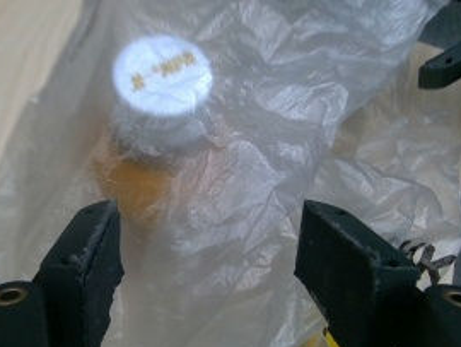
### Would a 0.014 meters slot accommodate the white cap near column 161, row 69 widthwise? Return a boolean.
False

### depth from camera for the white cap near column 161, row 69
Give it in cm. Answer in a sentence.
The distance from the camera to the white cap near column 161, row 69 is 10.7 centimeters.

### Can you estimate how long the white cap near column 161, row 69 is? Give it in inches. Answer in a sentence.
Measured end to end, the white cap near column 161, row 69 is approximately 1.4 inches.

